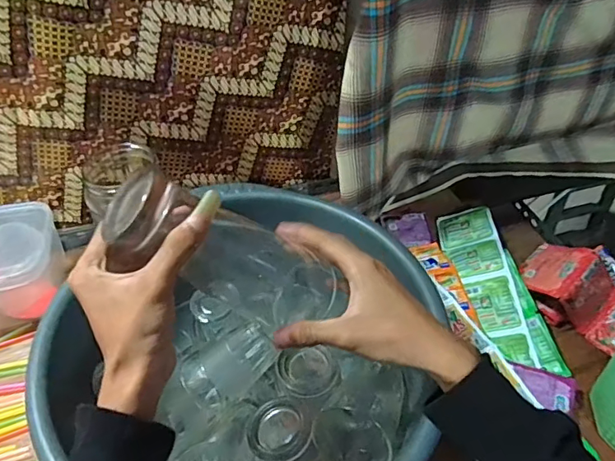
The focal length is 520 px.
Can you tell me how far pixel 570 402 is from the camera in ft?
1.783

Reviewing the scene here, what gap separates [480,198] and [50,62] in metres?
0.608

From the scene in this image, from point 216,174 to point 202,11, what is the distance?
0.233m

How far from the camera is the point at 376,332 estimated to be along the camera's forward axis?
0.358m

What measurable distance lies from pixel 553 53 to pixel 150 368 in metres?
0.582

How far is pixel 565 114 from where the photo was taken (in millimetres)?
705

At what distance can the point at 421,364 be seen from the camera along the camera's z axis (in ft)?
1.142

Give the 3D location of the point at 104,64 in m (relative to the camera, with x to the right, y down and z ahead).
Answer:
(-0.235, -0.191, 0.590)

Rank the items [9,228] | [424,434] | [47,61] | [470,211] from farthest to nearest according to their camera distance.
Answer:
[470,211] → [9,228] → [47,61] → [424,434]

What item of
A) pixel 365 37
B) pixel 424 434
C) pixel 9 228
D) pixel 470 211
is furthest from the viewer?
pixel 470 211

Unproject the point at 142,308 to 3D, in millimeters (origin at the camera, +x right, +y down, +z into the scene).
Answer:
(-99, 47, 308)

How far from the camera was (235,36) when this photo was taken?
61.0cm

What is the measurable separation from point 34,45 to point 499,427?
22.54 inches

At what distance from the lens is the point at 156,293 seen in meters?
0.308

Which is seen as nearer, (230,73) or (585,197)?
(230,73)

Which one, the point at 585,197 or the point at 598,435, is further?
the point at 585,197

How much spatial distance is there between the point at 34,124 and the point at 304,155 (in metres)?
0.359

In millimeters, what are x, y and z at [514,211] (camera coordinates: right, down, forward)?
(304, -27, 771)

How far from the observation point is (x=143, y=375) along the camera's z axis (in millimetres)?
308

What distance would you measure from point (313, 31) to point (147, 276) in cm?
43.9

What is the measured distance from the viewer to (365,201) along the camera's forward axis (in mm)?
634

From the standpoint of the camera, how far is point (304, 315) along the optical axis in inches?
21.35

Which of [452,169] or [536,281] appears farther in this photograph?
[452,169]
